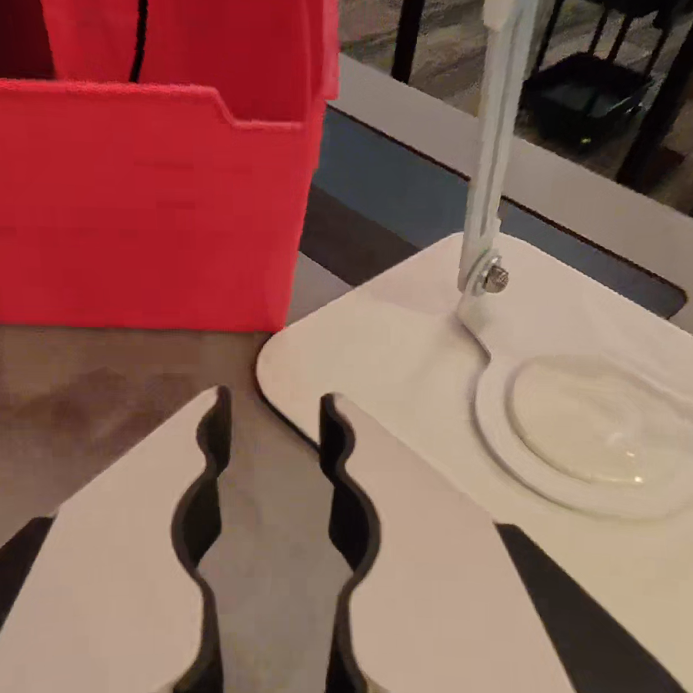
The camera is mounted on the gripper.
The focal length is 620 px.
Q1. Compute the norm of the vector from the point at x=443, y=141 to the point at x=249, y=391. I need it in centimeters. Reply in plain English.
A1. The estimated distance from the point at x=249, y=391 to the point at x=443, y=141 is 23.4 centimeters.

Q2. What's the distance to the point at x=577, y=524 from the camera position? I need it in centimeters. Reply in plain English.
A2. The range from the camera to the point at x=577, y=524 is 21.3 centimeters.

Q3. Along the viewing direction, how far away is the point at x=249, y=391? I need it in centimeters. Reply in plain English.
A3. Relative to the camera, the point at x=249, y=391 sits at a depth of 24.7 centimeters.

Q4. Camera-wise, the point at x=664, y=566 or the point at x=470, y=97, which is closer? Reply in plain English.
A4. Looking at the point at x=664, y=566 and the point at x=470, y=97, the camera sits closer to the point at x=664, y=566.

